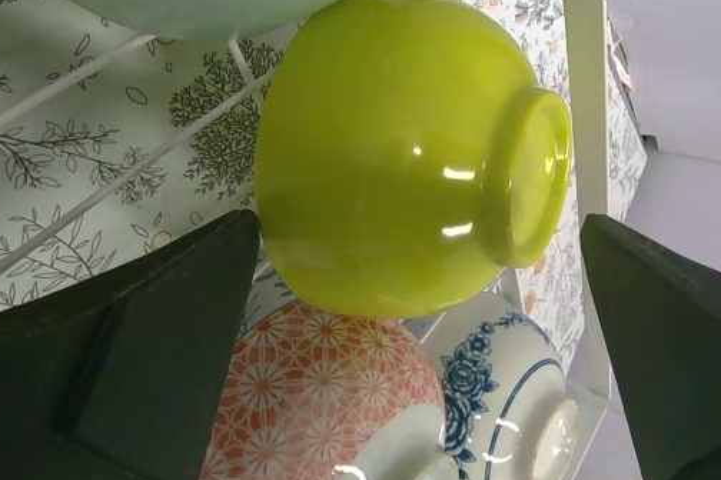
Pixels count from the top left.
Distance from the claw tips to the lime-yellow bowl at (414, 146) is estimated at 2.8 cm.
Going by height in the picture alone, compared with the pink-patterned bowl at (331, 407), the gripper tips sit higher.
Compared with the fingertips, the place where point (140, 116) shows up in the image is higher.
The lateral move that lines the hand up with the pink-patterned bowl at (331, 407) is 2.5 cm to the left.
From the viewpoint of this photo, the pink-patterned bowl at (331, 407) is 16.0 cm away.
